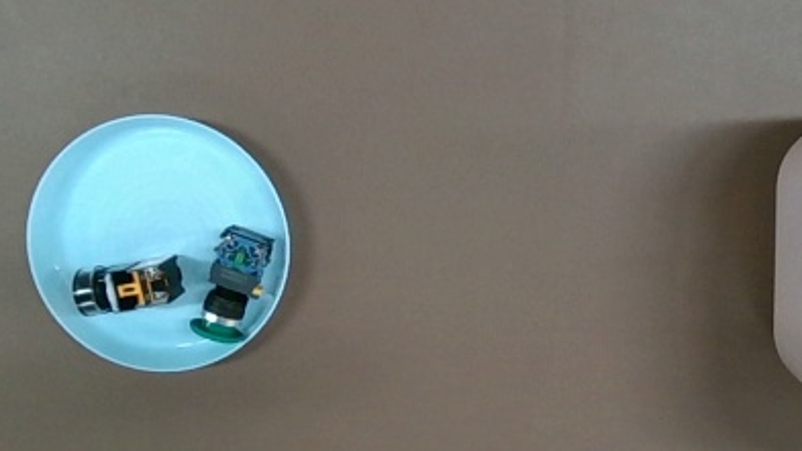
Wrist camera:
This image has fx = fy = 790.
The blue plate width? Round it. Say it as you would aloud. Eighteen centimetres.
What is the depth value of the blue plate? Round it. Say it as you would aloud. Fifty-seven centimetres.
